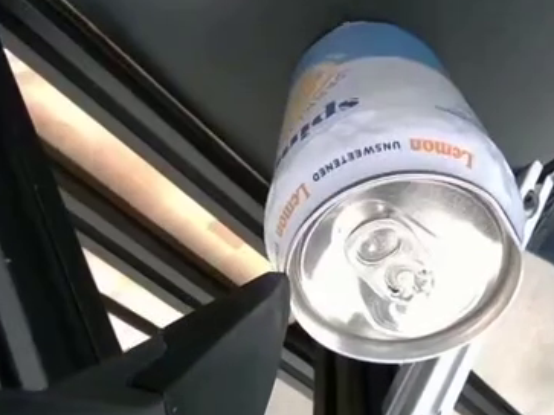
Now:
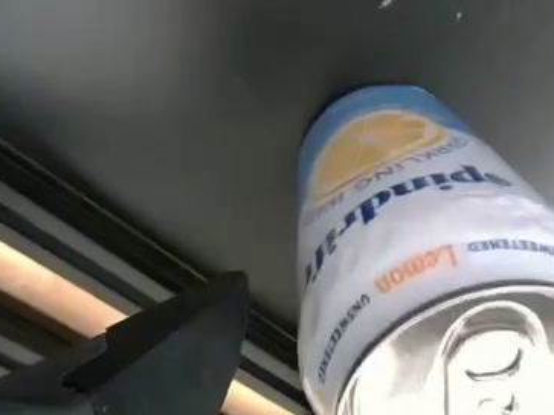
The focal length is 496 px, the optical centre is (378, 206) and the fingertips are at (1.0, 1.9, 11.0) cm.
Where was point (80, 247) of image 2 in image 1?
[125, 103]
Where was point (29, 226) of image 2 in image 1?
[87, 81]
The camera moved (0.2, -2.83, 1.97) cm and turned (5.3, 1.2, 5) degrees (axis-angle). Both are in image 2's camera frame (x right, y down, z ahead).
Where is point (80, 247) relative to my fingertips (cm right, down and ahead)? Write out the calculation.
Same point in image 1: (125, 103)
Lens distortion: small
With the camera's turn undone = (125, 103) rotated by (-5.3, -1.2, -5) degrees = (109, 172)
Parallax in y = 172 − 247 = -75 px
Pixels from centre = 172 − 206 = -34 px
Depth = (focal length × move down − pixels from centre × move ahead) / parallax = (496 × (-2.83) − (-34) × 1.97) / (-75) = (-1403.68 − (-66.98)) / (-75) = -1336.7 / (-75) = 17.8 cm
Right of the camera ≈ -10.9 cm
Down from the camera ≈ 1.5 cm
From the fingertips = (right, down, depth) − fingertips = (-10.9, 1.5, 17.8) − (1.0, 1.9, 11.0) = (-11.9, -0.4, 6.8) cm
If I closed now, would that point be between the fingertips? no
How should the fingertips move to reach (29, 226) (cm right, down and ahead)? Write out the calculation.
Same point in image 1: (87, 81)
Lens distortion: small
With the camera's turn undone = (87, 81) rotated by (-5.3, -1.2, -5) degrees = (70, 153)
Parallax in y = 153 − 226 = -73 px
Pixels from centre = 153 − 206 = -53 px
Depth = (focal length × move down − pixels from centre × move ahead) / parallax = (496 × (-2.83) − (-53) × 1.97) / (-73) = (-1403.68 − (-104.41)) / (-73) = -1299.27 / (-73) = 17.8 cm
Right of the camera ≈ -12.7 cm
Down from the camera ≈ 0.7 cm
From the fingertips = (right, down, depth) − fingertips = (-12.7, 0.7, 17.8) − (1.0, 1.9, 11.0) = (-13.7, -1.2, 6.8) cm
If I closed now, would that point be between the fingertips? no
